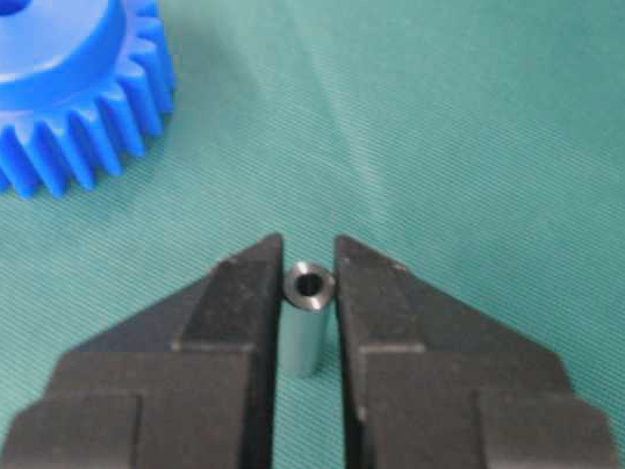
Input: The pin at x=304, y=318 to the spot at pixel x=574, y=279, how far in centimetres? Reply in plain English.
Output: Going straight from the pin at x=304, y=318 to the spot at pixel x=574, y=279 covers 10.1 cm.
Input: Estimate how far from the lens the pin at x=304, y=318 is. (Unit: centimetres) Reply in plain English.
Output: The scene depth at the pin at x=304, y=318 is 15.0 cm.
Input: Tell me how far into the scene the spot at pixel x=613, y=100 sits, measured from the camera. (Unit: centimetres) Reply in plain English.
Output: The distance from the camera to the spot at pixel x=613, y=100 comes out to 24.6 cm.
Input: How much farther off is the spot at pixel x=461, y=77 than the spot at pixel x=574, y=279 in centimetres? Reply in plain English.
Output: The extra depth of the spot at pixel x=461, y=77 over the spot at pixel x=574, y=279 is 3.5 cm.
Input: The spot at pixel x=98, y=60 to the spot at pixel x=292, y=242, how far in centimetres? Reply in plain English.
Output: A string stretched from the spot at pixel x=98, y=60 to the spot at pixel x=292, y=242 would measure 7.5 cm.
Input: ok so the spot at pixel x=98, y=60 and the spot at pixel x=101, y=355, which one is further away from the camera in this shot
Reply in plain English.
Output: Ranking the spot at pixel x=98, y=60 and the spot at pixel x=101, y=355 by depth, the farther comes out as the spot at pixel x=98, y=60.
